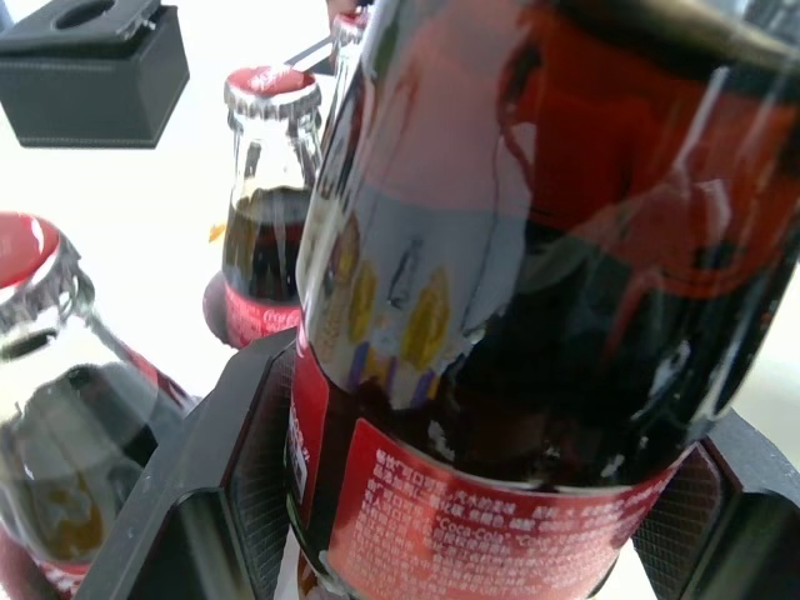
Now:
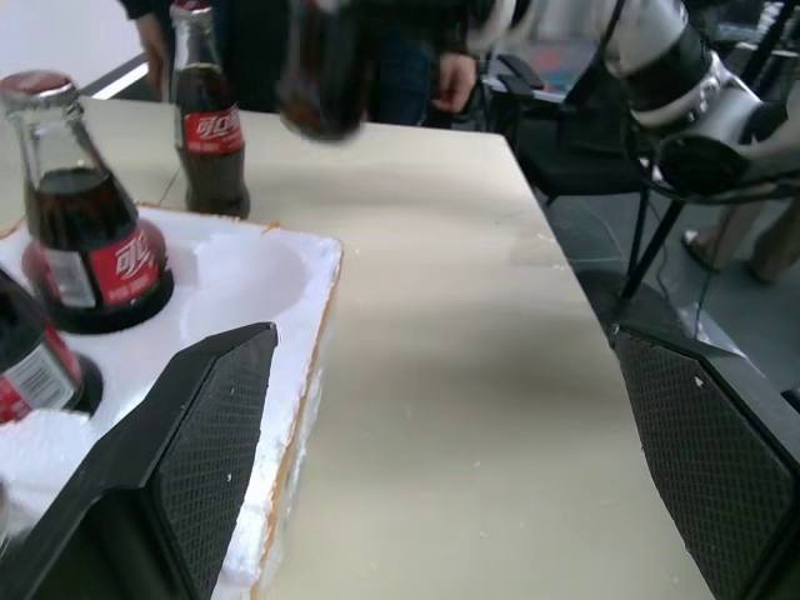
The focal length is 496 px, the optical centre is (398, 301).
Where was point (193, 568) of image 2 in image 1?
on the gripper
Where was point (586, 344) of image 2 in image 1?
out of view
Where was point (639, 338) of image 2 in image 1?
on the gripper
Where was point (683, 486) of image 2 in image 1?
on the gripper
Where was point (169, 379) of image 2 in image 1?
on the gripper
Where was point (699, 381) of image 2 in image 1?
on the gripper
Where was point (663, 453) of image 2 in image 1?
on the gripper
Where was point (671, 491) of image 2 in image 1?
on the gripper
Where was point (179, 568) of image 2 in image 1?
on the gripper
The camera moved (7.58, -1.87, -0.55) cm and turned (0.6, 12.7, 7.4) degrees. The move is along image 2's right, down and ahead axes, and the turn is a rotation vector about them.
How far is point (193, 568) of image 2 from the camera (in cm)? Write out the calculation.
Same point in image 1: it moves with the camera, so can't triangulate
Depth ~ 6.4 cm
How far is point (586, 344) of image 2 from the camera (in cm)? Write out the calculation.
Same point in image 1: out of view, so can't triangulate
Depth ~ 39.6 cm
